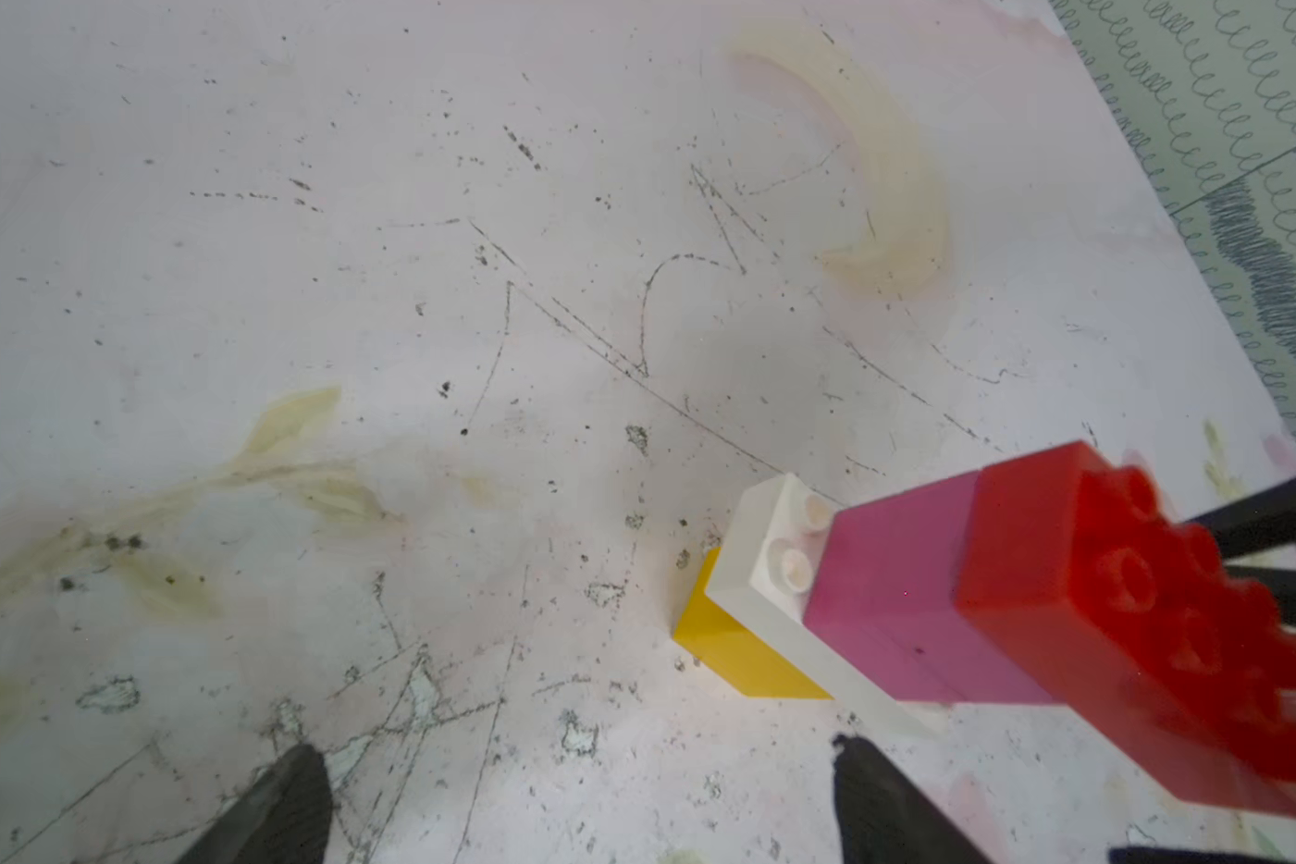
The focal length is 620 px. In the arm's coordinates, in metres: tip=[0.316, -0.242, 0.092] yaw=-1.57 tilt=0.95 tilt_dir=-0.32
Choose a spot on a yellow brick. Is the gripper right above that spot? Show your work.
Yellow brick: at (707, 632)
Going straight down, the gripper lands at: (463, 756)
Offset right in the picture ≈ 0.064 m
Offset up in the picture ≈ 0.029 m
Picture right, in the arm's axes = (cos(yaw), sin(yaw)) = (cos(-1.57), sin(-1.57)) = (0.001, -1.000)
Picture up, in the arm's axes = (-sin(yaw), cos(yaw)) = (1.000, 0.001)
Move = offset right × picture right + offset up × picture up = 0.064 × (0.001, -1.000) + 0.029 × (1.000, 0.001) = (0.029, -0.064) m
New position = tip + move = (0.316, -0.242) + (0.029, -0.064) = (0.345, -0.306) m
Length of the move = √(0.029² + (-0.064)²) = 0.070 m
Lined up (within 0.02 m)? 0.070 ≥ 0.02, so no
